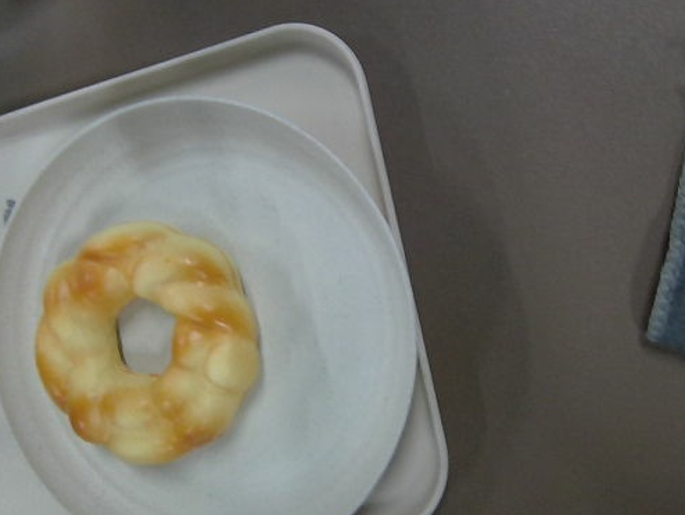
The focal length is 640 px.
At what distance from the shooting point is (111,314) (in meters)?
0.304

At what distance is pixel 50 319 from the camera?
0.301 meters

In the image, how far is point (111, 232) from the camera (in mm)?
294

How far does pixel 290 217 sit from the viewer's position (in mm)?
290

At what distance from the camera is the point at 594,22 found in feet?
0.820

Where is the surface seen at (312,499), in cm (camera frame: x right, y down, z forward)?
(-1.3, 10.4, 28.1)

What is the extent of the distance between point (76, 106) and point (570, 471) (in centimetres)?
28.2

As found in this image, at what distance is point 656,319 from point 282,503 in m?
0.176

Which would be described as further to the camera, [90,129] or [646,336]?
[90,129]

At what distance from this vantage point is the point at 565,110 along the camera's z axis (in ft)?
0.836

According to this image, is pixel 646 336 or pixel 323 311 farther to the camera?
pixel 323 311

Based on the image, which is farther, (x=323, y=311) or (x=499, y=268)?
(x=323, y=311)

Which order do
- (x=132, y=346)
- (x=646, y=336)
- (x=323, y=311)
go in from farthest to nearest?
(x=132, y=346)
(x=323, y=311)
(x=646, y=336)

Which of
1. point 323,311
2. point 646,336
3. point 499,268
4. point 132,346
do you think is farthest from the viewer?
point 132,346

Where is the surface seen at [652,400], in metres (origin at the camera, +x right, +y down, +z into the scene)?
(0.123, 0.057, 0.249)

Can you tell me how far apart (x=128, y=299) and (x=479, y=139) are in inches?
6.82

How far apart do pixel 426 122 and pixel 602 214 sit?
0.271ft

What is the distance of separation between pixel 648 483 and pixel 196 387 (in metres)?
0.189

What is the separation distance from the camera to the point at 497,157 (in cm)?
26.4

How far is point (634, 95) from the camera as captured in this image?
247 millimetres

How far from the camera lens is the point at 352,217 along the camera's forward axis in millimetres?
281

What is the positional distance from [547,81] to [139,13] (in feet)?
0.645

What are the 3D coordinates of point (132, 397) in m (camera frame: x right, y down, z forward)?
(-0.092, 0.061, 0.290)
